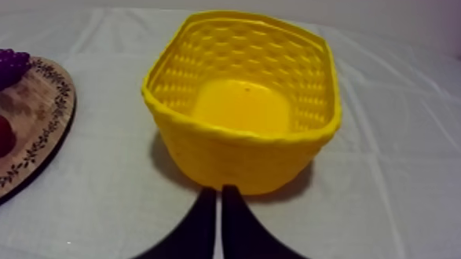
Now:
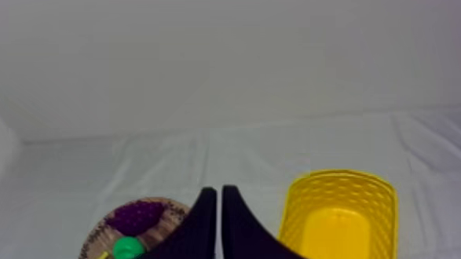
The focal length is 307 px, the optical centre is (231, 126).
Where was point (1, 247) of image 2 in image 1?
out of view
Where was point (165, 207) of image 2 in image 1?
[32, 64]
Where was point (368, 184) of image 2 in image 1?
[291, 43]
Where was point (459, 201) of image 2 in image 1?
[398, 110]
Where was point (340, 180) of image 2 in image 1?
[254, 32]
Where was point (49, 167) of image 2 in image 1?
out of view
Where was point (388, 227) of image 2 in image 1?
[317, 90]
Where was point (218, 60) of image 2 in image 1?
out of view
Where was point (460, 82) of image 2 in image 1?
[394, 13]
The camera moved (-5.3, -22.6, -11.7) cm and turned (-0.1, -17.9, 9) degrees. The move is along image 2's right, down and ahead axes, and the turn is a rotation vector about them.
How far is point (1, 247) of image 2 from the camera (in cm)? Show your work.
Same point in image 1: out of view, so can't triangulate
Depth ≈ 61.7 cm
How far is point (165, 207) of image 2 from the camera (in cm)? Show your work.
Same point in image 1: (32, 64)
Lens distortion: too large to triangulate
Depth ≈ 60.7 cm
